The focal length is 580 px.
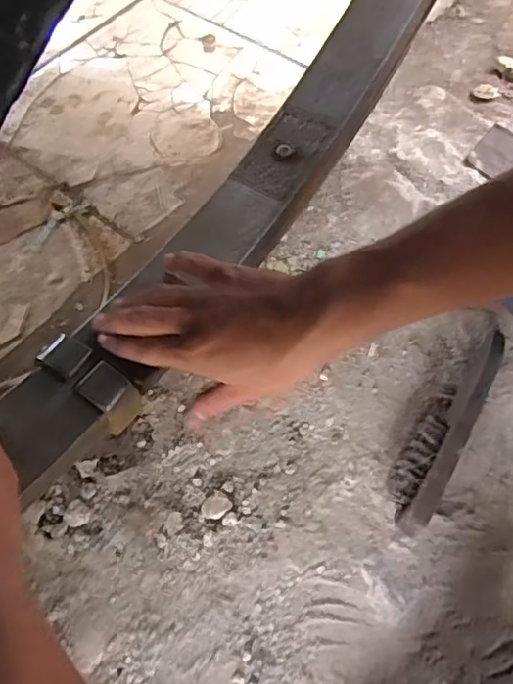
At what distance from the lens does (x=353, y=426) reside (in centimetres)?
63.8

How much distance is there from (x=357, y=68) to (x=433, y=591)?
498 mm

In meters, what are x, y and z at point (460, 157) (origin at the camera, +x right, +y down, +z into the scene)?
(0.277, -0.255, 0.755)

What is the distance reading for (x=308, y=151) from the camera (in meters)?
0.498

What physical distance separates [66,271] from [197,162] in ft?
0.793

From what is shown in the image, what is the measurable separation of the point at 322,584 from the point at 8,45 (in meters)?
0.545

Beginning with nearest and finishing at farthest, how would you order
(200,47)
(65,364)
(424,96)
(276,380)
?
(276,380)
(65,364)
(424,96)
(200,47)

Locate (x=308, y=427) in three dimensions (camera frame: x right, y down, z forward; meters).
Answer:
(0.058, 0.086, 0.649)

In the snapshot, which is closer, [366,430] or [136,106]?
[366,430]

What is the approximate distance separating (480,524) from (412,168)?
441 mm

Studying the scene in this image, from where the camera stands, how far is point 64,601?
58.7cm

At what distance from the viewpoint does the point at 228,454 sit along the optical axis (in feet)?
2.089

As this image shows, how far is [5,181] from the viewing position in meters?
0.836

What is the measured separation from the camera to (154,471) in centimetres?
64.2

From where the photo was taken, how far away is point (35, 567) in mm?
615

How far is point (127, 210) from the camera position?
801mm

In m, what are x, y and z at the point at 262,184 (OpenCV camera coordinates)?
(0.006, -0.140, 0.493)

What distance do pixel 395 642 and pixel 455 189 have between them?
52.5 centimetres

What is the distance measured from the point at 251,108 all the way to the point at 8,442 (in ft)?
2.165

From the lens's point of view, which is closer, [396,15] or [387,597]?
[396,15]

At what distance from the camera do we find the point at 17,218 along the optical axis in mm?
795

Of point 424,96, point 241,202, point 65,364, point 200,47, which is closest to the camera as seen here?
point 65,364

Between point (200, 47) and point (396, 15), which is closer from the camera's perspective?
point (396, 15)
